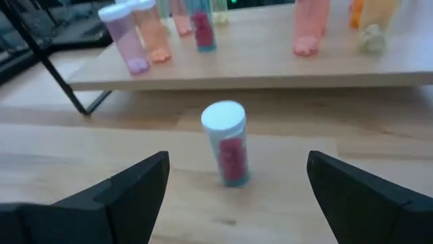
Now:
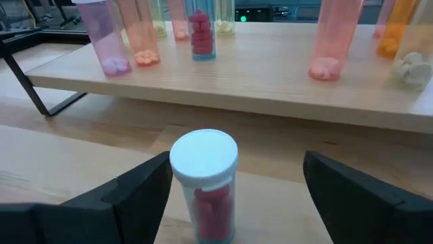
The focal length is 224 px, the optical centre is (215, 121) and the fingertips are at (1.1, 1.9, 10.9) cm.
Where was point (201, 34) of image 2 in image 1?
[202, 30]
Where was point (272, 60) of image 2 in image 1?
[263, 43]
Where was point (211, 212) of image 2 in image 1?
[231, 158]
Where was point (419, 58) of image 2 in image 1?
[377, 29]
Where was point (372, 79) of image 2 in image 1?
[344, 49]
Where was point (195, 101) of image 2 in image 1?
[207, 85]
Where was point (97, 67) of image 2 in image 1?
[123, 68]
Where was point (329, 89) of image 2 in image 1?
[310, 62]
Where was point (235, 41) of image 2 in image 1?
[230, 29]
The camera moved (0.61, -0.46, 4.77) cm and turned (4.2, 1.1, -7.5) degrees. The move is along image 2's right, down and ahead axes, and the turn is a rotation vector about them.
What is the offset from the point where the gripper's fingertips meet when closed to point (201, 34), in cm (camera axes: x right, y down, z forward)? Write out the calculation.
Match in image 1: (202, 30)
Lens distortion: small
With the camera's turn undone = (202, 30) rotated by (-4.2, -1.1, 7.5) degrees = (209, 47)
Shift in y = 47 − 34 = 13 px
Pixels from centre = 47 − 121 = -74 px
Depth = (focal length × move down − pixels from centre × move ahead) ÷ shift = (224 × (-0.46) − (-74) × 4.77) ÷ 13 = (-103.04 − (-352.98)) ÷ 13 = 249.94 ÷ 13 = 19.2 cm
Right of the camera = (x − centre x) × depth ÷ focal length = (201 − 215) × 19.2 ÷ 224 = -1.2 cm
Down from the camera = (y − centre y) × depth ÷ focal length = (34 − 121) × 19.2 ÷ 224 = -7.5 cm
Offset = (right, down, depth) − fingertips = (-1.2, -7.5, 19.2) − (1.1, 1.9, 10.9) = (-2.3, -9.4, 8.3) cm
Between the fingers? no
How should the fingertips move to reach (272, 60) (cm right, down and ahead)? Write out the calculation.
Match in image 1: (263, 43)
Lens distortion: small
With the camera's turn undone = (263, 43) rotated by (-4.2, -1.1, 7.5) degrees = (266, 68)
Shift in y = 68 − 60 = 8 px, too small to triangulate
Depth ≈ 21.0 cm
Right of the camera = (x − centre x) × depth ÷ focal length = (272 − 215) × 21.0 ÷ 224 = 5.3 cm
Down from the camera = (y − centre y) × depth ÷ focal length = (60 − 121) × 21.0 ÷ 224 = -5.7 cm
Offset = (right, down, depth) − fingertips = (5.3, -5.7, 21.0) − (1.1, 1.9, 10.9) = (4.2, -7.6, 10.1) cm
Between the fingers? no
